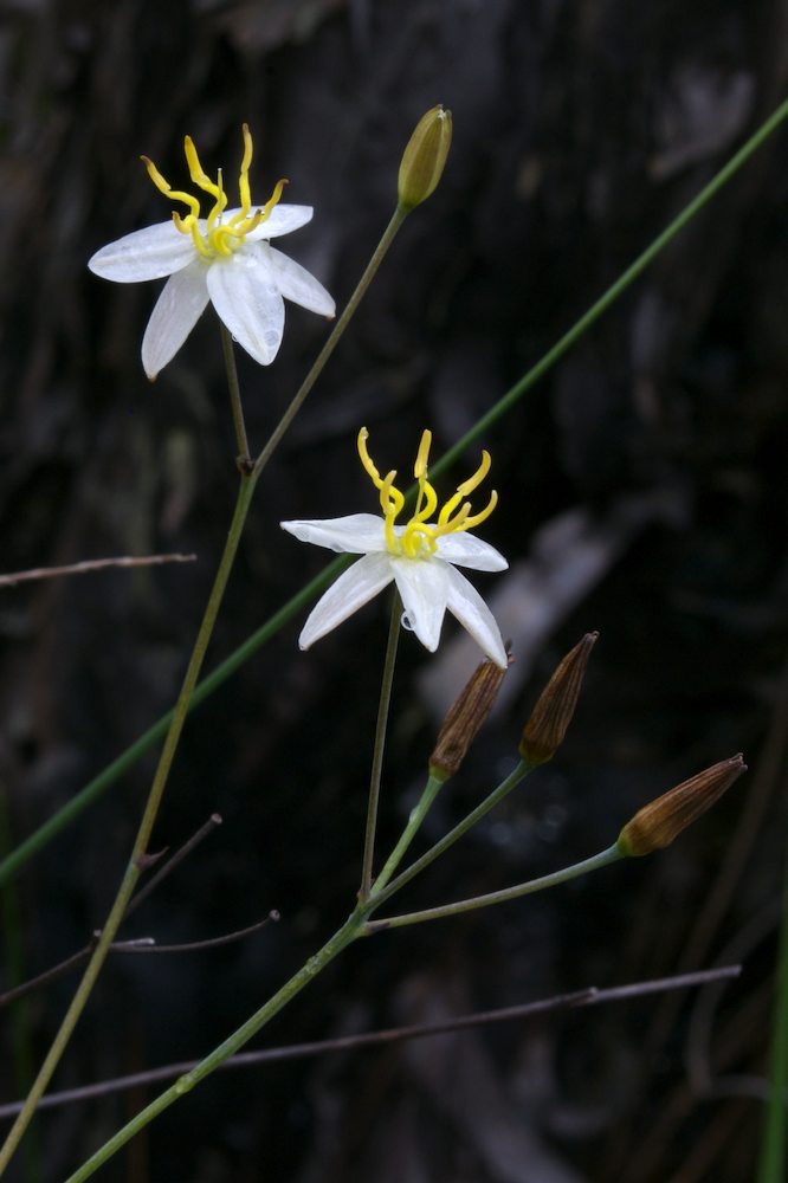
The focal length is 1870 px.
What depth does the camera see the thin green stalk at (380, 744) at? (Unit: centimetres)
14.4cm

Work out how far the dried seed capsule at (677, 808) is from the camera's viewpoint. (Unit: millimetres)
149mm

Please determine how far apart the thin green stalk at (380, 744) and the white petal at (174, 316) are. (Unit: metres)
0.038m

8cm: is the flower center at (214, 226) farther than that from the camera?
yes

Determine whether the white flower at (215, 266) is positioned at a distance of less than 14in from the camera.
yes

